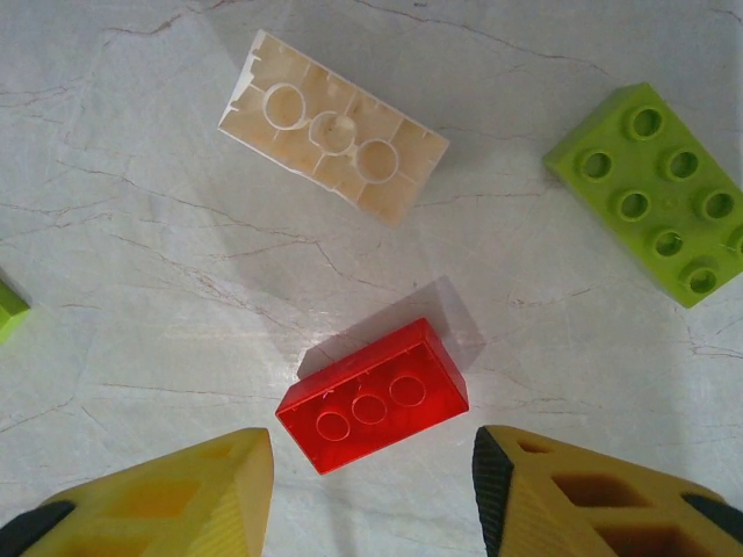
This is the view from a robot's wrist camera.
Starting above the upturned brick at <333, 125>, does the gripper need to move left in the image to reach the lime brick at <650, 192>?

No.

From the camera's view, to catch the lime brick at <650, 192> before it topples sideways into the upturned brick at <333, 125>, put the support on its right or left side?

Left.

